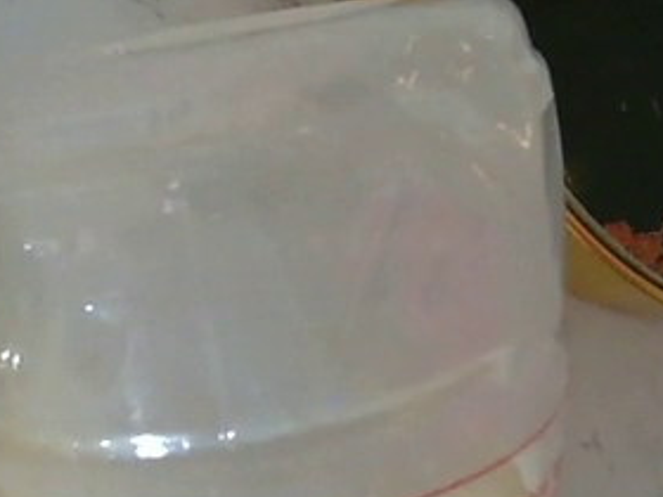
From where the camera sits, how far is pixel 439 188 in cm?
6.6

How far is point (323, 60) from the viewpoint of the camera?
0.063 m

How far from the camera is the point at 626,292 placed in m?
0.138

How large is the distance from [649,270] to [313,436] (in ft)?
0.270

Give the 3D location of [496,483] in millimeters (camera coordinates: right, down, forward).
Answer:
(12, 18, 70)

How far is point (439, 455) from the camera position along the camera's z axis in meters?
0.068

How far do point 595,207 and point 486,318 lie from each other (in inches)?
2.53

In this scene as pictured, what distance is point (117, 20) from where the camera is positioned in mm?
114

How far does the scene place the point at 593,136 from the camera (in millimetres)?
126

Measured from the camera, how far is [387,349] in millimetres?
66

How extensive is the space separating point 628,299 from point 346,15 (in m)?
0.092

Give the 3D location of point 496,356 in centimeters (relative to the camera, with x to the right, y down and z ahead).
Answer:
(1.2, 0.8, 6.8)

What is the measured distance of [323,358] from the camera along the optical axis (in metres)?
0.064

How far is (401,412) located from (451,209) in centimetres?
1.5

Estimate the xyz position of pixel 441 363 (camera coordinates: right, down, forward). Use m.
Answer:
(0.008, 0.008, 0.067)

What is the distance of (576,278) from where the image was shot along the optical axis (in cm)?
14.1
